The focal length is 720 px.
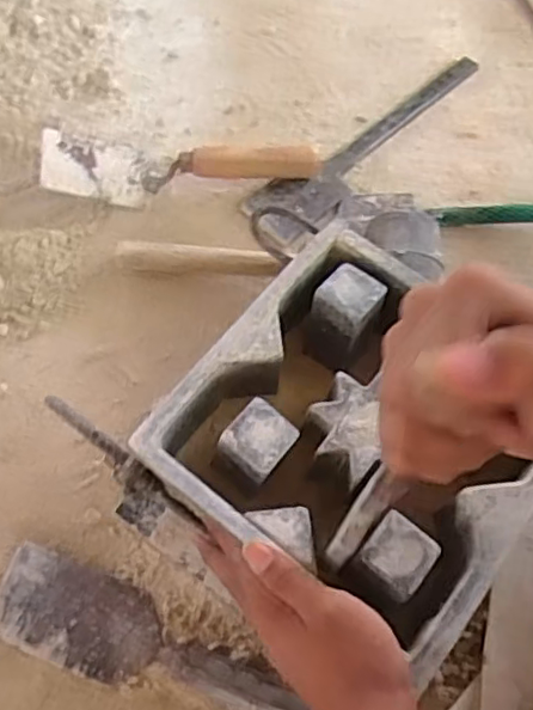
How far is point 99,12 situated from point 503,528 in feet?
2.328

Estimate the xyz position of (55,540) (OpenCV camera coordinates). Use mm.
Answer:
(-167, 146, 571)

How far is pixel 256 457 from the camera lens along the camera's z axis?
464 mm

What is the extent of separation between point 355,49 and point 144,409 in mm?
477

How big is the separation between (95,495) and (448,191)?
446mm

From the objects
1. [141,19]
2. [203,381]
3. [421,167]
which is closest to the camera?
[203,381]

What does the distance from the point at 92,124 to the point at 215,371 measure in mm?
385

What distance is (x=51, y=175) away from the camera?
25.82 inches

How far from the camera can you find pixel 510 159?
74.5 cm

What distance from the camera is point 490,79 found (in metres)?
0.791

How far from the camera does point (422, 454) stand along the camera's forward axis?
0.269 metres

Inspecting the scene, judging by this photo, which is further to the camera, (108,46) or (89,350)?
(108,46)

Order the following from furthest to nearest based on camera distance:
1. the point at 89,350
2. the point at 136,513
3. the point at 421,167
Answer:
1. the point at 421,167
2. the point at 89,350
3. the point at 136,513

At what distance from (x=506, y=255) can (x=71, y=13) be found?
557 mm

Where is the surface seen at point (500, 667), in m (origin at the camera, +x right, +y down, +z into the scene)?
(0.168, 0.224, 0.537)

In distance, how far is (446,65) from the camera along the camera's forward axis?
79.1 cm

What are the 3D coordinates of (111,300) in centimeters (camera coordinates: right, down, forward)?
(-14.2, -5.1, 65.2)

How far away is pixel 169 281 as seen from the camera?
2.148ft

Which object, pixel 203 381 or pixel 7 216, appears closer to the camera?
pixel 203 381

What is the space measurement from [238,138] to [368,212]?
0.542ft

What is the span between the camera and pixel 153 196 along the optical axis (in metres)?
0.701

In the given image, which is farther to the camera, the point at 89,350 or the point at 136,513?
the point at 89,350

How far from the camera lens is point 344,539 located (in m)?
0.417
